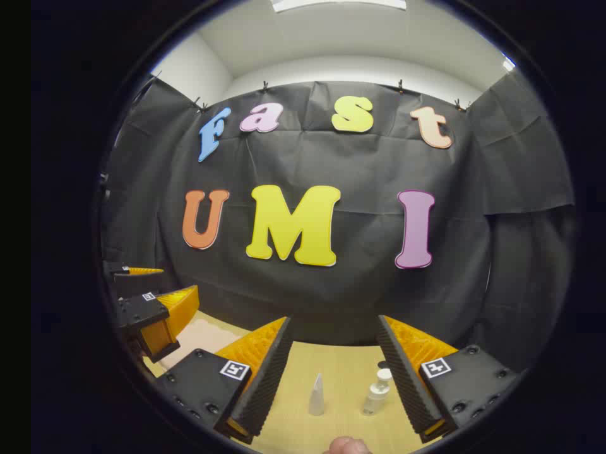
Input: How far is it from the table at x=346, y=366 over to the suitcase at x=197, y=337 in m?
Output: roughly 0.615 meters
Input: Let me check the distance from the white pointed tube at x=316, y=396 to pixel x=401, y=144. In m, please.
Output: roughly 0.984 meters
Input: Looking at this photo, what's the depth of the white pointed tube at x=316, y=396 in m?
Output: roughly 0.285 meters
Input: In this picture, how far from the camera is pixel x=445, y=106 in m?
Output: roughly 0.721 meters
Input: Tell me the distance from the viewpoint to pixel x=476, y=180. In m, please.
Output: roughly 0.677 meters
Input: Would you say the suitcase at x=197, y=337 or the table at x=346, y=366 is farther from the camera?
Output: the suitcase
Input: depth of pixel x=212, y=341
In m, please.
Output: roughly 0.661 meters
